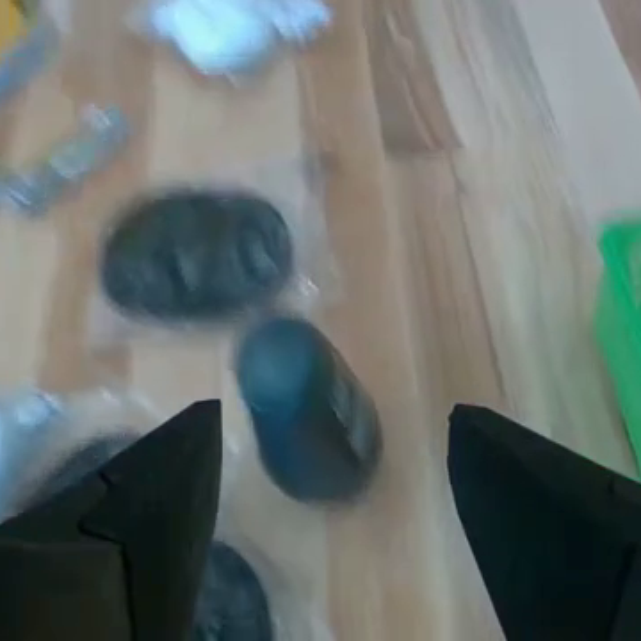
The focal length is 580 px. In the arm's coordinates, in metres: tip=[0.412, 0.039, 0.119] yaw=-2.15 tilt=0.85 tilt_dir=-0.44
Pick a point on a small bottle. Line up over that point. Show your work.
Small bottle: pixel (307, 410)
Spot straight below the gripper: (360, 528)
Error right in the image ≈ -0.009 m
Error up in the image ≈ 0.014 m
Image right, in the arm's axes = (cos(yaw), sin(yaw)) = (cos(-2.15), sin(-2.15)) = (-0.547, -0.837)
Image up, in the arm's axes = (-sin(yaw), cos(yaw)) = (0.837, -0.547)
Move = error right · image right + error up · image up = -0.009 · (-0.547, -0.837) + 0.014 · (0.837, -0.547) = (0.017, 0.000) m
Goal = tip + move = (0.412, 0.039) + (0.017, 0.000) = (0.429, 0.039) m
Distance to move = √(0.017² + 0.000²) = 0.017 m
Lined up before the move (within 0.02 m)? 0.017 < 0.02, so yes
